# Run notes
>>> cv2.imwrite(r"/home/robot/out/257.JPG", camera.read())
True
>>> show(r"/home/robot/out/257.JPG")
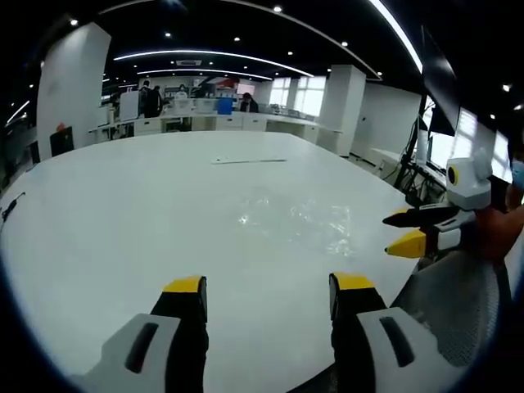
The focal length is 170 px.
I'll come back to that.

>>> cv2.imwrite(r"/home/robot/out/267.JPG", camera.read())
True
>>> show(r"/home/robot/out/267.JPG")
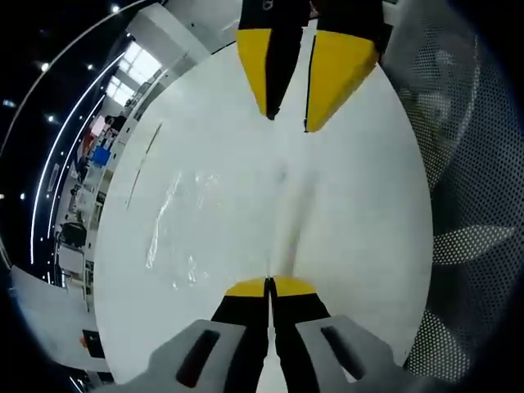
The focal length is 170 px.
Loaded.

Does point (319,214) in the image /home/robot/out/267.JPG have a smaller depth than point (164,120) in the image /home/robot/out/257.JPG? yes
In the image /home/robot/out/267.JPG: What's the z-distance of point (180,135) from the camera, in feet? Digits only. 1.1
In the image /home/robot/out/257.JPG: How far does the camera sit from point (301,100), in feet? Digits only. 17.2
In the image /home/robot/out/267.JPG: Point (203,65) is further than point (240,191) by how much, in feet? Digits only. 1.3
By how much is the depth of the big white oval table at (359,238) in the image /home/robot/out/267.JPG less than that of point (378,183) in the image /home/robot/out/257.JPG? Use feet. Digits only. 1.9
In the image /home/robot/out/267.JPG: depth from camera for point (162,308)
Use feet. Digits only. 0.7
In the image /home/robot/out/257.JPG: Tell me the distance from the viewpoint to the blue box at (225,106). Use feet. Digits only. 7.0
